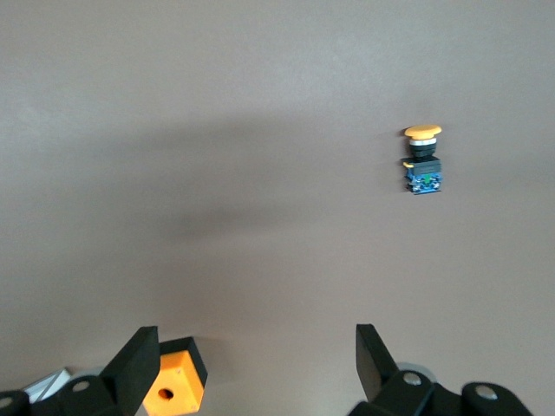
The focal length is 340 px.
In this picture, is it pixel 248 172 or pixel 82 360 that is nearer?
pixel 248 172

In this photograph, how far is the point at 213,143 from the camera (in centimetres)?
41.6

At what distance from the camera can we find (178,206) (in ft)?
1.448

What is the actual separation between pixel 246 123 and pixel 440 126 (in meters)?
0.237

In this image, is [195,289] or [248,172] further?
[195,289]

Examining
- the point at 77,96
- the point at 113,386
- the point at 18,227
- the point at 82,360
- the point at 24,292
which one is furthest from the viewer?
the point at 82,360

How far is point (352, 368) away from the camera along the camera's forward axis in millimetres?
520

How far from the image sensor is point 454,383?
52.8cm

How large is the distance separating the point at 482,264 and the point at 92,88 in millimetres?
557

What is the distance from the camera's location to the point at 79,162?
0.424 metres

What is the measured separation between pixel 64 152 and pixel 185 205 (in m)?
0.163

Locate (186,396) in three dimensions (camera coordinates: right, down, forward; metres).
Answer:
(-0.128, 0.257, 0.456)

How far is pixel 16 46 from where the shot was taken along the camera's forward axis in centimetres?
38.4

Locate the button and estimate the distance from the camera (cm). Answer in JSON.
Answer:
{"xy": [421, 155], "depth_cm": 39.2}

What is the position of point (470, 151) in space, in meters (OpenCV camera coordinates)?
(0.239, -0.073, 0.417)

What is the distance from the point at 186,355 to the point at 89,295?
166mm

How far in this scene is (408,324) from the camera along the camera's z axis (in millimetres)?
494

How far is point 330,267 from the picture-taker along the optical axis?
1.531ft
